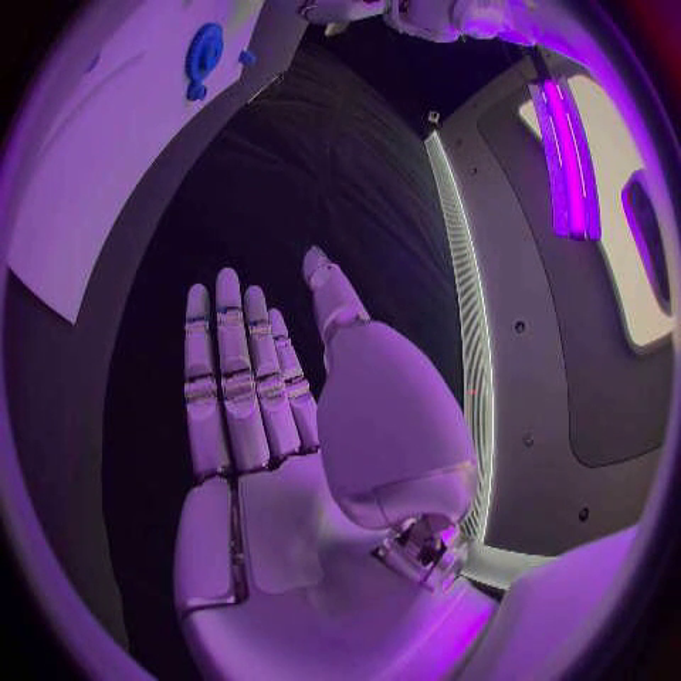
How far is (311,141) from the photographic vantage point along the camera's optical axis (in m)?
0.788

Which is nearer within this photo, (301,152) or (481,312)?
(301,152)

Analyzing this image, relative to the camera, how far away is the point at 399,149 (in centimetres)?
137.6

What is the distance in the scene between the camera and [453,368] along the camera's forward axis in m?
1.051

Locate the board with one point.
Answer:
(85, 170)

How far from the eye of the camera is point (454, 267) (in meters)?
1.319

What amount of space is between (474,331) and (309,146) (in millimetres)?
1380

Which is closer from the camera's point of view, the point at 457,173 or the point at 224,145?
the point at 224,145

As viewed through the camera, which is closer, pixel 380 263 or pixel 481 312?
pixel 380 263

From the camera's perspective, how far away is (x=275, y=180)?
2.066 feet

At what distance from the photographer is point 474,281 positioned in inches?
48.74

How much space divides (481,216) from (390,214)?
1054mm

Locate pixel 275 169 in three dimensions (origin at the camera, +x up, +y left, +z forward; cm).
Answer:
(55.4, 24.0, 63.9)

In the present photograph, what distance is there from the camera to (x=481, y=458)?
0.893m

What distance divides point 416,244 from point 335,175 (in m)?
0.598

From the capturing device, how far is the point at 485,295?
1.172 m

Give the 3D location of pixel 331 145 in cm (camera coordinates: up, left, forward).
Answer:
(87.3, 2.1, 86.3)

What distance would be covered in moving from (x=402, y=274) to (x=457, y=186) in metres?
1.496
